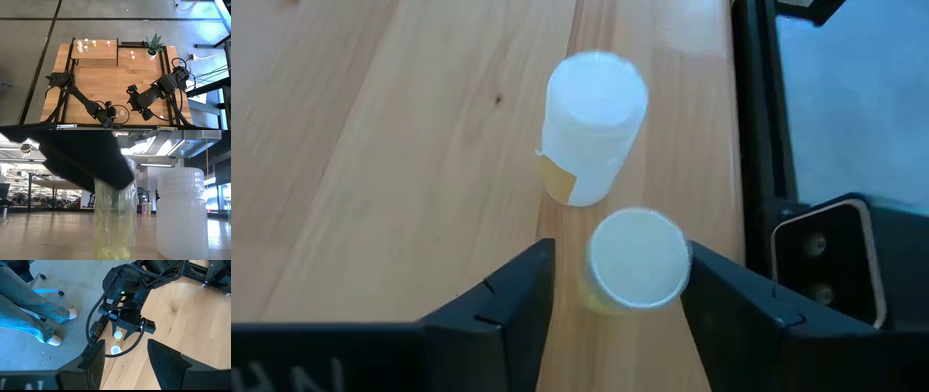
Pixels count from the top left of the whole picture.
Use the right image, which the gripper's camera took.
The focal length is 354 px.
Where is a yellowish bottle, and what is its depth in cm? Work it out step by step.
Location: (637, 261)
Endpoints: (587, 258), (689, 258)
Apparent size = 689 - 587 = 102 px
Physical size ≈ 2.6 cm
Distance = focal length * physical size / apparent size = 354 * 2.6 / 102 = 9.0 cm
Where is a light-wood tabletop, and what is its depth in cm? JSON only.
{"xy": [395, 164], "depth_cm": 15.8}
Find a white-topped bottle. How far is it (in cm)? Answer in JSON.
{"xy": [593, 125], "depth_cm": 10.7}
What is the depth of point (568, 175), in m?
0.133
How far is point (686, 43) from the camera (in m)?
0.209
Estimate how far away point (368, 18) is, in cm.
18.6
